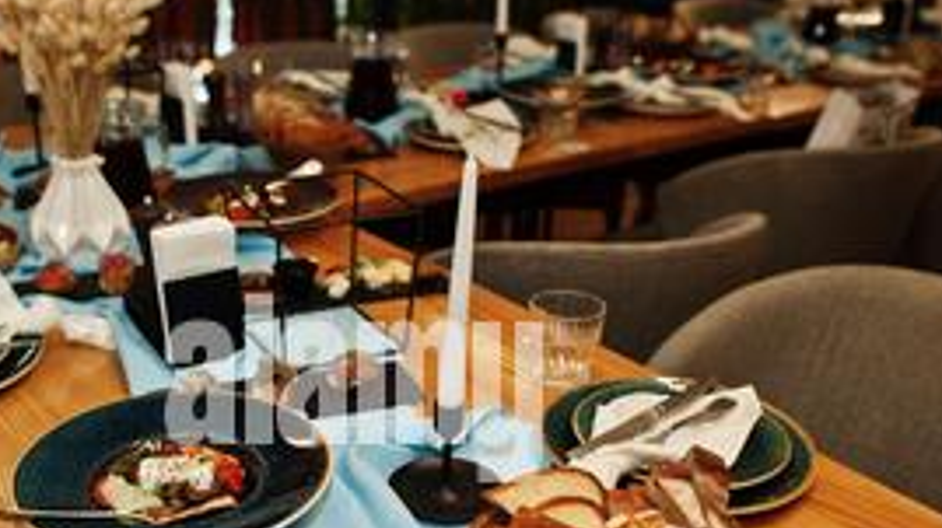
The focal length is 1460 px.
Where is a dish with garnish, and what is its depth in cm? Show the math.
Position in the image: (173, 477)
Opposite edges: (15, 491), (327, 459)
Apparent size = √((327 - 15)² + (491 - 459)²) = 314 px
Actual size ≈ 25.5 cm
Distance from the camera = focal length · actual size / apparent size = 1460 · 25.5 / 314 = 118.6 cm
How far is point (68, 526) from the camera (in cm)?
112.2
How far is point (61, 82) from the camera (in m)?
1.567
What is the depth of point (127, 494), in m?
1.156
